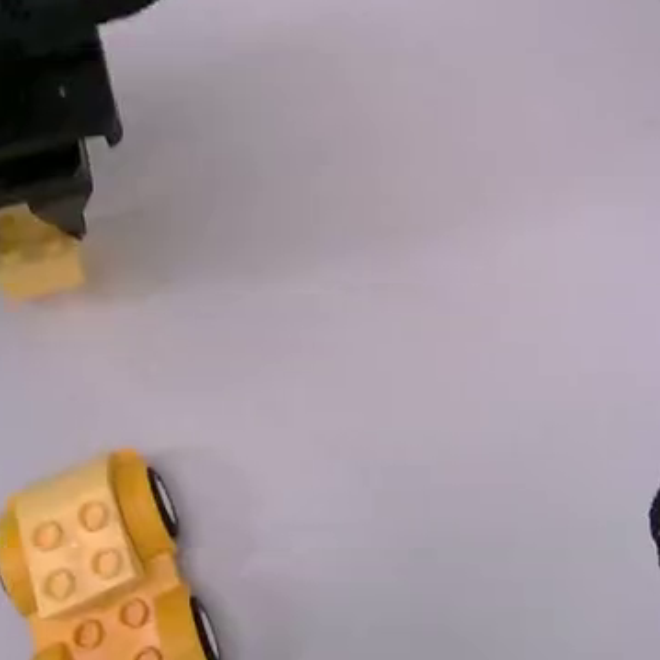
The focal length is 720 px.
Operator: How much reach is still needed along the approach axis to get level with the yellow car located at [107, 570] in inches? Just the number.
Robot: 3.6
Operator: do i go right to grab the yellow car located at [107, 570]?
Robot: No.
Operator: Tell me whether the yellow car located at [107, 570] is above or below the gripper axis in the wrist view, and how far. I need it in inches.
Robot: down 5.0
